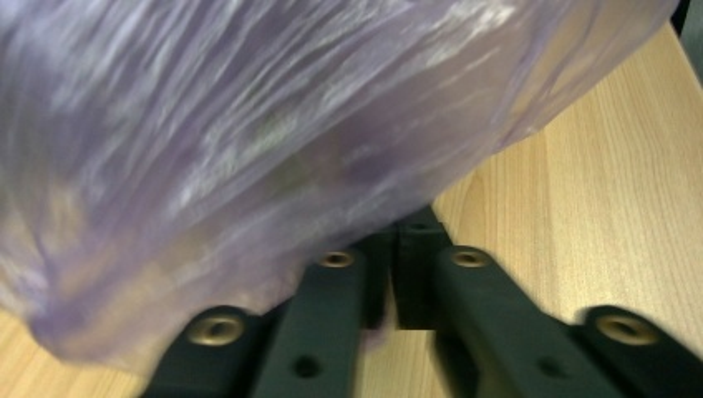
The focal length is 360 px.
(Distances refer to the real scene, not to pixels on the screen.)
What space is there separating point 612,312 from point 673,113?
0.209 m

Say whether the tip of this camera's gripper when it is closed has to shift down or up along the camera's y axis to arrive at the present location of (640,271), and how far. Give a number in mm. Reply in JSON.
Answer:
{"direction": "down", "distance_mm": 25}

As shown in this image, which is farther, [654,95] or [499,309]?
[654,95]

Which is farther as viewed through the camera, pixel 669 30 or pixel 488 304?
pixel 669 30

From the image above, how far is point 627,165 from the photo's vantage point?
19.4cm

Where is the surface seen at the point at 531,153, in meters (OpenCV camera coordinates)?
(0.110, -0.028, 0.220)

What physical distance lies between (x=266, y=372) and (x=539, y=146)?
22.1 cm

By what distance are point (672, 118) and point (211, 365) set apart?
259 mm

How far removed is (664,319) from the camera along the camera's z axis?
14.8cm

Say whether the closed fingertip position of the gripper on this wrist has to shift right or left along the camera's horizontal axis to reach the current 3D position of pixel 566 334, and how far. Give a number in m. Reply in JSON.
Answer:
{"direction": "right", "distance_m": 0.024}

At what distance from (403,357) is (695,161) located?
0.178m

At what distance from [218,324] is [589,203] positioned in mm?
196

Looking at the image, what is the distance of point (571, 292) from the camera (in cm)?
16.6

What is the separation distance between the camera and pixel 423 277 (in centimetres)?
8.3

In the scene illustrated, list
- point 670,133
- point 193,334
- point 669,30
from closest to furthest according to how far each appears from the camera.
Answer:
point 193,334 → point 670,133 → point 669,30

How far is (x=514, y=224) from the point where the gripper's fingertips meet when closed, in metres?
0.114

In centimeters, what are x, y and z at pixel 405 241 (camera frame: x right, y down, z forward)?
(1.2, 1.0, 8.3)

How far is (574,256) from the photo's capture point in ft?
0.575

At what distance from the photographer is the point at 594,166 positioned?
200 mm

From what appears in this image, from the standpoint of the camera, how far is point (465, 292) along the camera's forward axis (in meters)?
0.064

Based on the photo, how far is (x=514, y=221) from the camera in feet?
0.646

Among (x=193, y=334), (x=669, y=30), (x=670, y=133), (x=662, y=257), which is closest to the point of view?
(x=193, y=334)

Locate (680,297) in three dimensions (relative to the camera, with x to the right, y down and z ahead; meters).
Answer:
(0.139, 0.042, 0.151)

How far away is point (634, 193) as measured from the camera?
0.183m

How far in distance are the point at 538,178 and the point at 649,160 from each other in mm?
55

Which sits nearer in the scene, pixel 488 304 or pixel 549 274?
pixel 488 304

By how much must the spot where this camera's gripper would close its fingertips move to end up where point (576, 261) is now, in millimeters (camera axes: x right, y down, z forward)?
(99, 23, 60)
